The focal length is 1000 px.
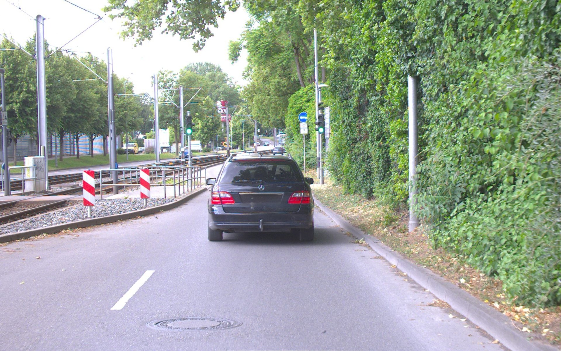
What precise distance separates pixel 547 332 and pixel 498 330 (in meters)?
0.75

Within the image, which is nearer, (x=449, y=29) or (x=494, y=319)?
(x=494, y=319)

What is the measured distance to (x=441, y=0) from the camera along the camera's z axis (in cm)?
1230

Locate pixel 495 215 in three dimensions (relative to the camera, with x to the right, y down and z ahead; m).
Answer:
(2.38, 0.47, 10.99)

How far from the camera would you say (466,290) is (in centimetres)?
1019

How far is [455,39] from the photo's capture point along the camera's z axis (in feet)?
40.1

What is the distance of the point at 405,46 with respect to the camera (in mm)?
16147

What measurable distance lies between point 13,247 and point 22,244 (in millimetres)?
344

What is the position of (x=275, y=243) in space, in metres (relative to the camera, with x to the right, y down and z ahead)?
(-0.05, 1.19, 16.69)

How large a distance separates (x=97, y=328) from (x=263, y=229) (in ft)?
22.9

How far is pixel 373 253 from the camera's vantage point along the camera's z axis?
15.0 m

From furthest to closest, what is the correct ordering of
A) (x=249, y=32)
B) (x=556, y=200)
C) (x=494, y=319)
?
(x=249, y=32)
(x=494, y=319)
(x=556, y=200)

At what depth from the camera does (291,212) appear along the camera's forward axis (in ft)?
51.1

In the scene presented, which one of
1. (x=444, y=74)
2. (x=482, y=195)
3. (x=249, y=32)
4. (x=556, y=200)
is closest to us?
(x=556, y=200)

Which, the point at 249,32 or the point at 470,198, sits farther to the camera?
the point at 249,32

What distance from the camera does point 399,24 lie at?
1515 cm

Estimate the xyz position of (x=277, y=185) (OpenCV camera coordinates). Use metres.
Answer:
(-0.02, 0.21, 15.62)

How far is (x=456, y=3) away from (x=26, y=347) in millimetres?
6786

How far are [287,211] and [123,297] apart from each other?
5.25m

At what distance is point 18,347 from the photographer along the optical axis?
25.9ft

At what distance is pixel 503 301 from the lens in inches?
368

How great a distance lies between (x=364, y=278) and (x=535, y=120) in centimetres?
536

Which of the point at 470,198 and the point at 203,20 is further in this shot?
the point at 203,20
